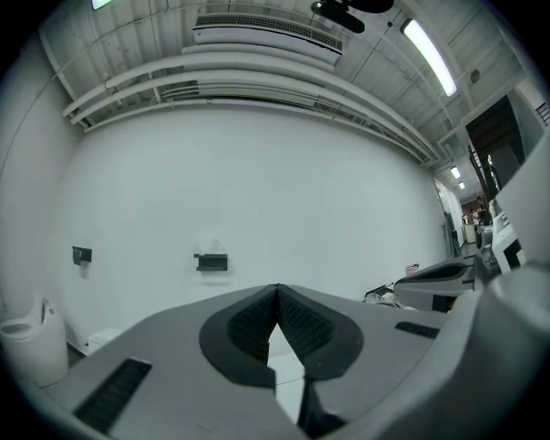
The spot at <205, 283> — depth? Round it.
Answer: 0.70 m
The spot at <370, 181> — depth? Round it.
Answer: 1.26 m
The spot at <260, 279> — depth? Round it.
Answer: 0.77 m
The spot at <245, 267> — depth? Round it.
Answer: 0.77 m
